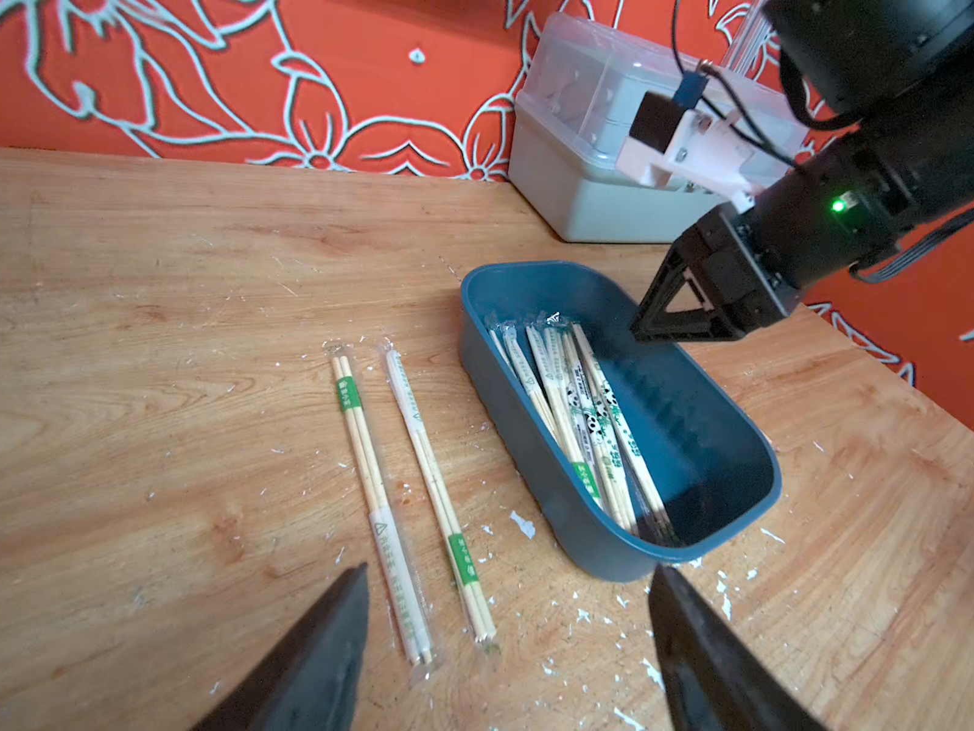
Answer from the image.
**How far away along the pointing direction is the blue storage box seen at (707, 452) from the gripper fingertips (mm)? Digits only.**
188

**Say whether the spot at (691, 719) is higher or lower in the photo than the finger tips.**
lower

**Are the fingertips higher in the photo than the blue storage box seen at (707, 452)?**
no

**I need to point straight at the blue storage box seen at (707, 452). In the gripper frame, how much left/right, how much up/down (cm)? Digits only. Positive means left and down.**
(-15.8, 11.8)

